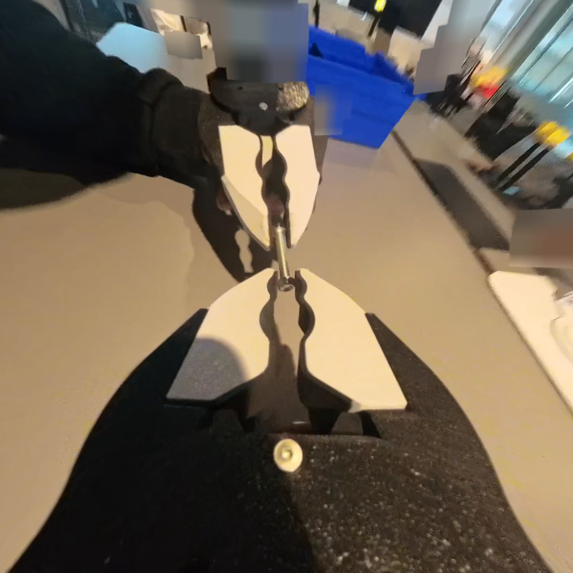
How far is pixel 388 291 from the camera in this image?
0.884 ft

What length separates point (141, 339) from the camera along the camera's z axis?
0.578ft

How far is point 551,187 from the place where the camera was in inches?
155.19

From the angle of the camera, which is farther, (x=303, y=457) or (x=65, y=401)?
(x=65, y=401)

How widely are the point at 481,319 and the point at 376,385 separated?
0.977ft

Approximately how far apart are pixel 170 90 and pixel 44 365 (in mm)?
258

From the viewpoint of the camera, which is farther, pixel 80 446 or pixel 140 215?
pixel 140 215

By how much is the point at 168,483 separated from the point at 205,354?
3.4 centimetres

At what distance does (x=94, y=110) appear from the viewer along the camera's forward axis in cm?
22.5

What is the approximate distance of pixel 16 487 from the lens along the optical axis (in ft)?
0.403

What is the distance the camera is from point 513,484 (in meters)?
0.186

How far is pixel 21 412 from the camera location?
0.138 m

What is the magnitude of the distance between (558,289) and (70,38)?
0.656m

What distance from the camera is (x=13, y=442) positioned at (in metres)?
0.131

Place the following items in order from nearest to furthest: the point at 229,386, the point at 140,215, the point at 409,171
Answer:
the point at 229,386 < the point at 140,215 < the point at 409,171

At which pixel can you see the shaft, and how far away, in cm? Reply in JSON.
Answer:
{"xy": [281, 254], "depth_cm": 14.7}

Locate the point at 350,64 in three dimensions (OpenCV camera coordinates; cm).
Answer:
(13.7, -47.6, 51.5)

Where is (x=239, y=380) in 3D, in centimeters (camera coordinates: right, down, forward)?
(-1.3, 2.6, 6.7)
